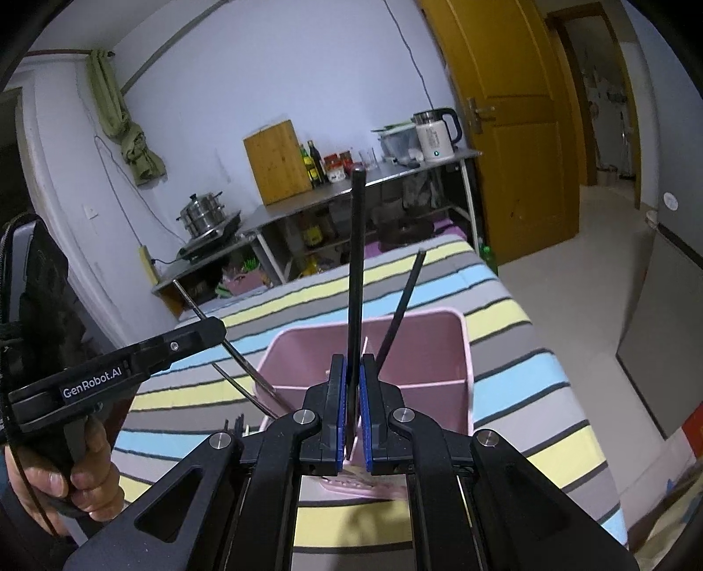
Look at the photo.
The depth at the point at (552, 210) is 1.28m.
The depth at the point at (127, 270) is 1.07m.
The depth at the point at (544, 218) is 1.31m.
The depth at the point at (246, 203) is 1.52m.
